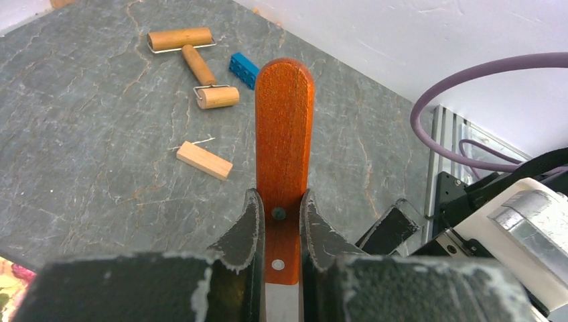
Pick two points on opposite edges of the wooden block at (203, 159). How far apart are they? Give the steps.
Real size ≈ 7.4 cm
Opposite edges: (180, 148), (228, 172)
Size in the image = sqrt((228 - 180)^2 + (172 - 148)^2) = 54 px
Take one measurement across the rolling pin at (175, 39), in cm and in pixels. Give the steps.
Real size ≈ 10.6 cm
Opposite edges: (148, 43), (211, 35)
Size in the image = sqrt((211 - 148)^2 + (43 - 35)^2) = 64 px
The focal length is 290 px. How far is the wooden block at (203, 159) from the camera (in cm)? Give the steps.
Distance = focal length * real size / size in the image = 290 * 7.4 / 54 = 39.7 cm
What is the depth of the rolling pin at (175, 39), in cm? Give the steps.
Distance = focal length * real size / size in the image = 290 * 10.6 / 64 = 48.0 cm
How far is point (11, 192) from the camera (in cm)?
31.8
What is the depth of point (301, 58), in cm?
60.8
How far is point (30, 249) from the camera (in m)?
0.298
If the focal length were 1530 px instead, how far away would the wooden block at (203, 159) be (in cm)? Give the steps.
Distance = focal length * real size / size in the image = 1530 * 7.4 / 54 = 209.7 cm
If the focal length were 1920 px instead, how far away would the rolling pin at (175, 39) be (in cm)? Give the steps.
Distance = focal length * real size / size in the image = 1920 * 10.6 / 64 = 318.0 cm
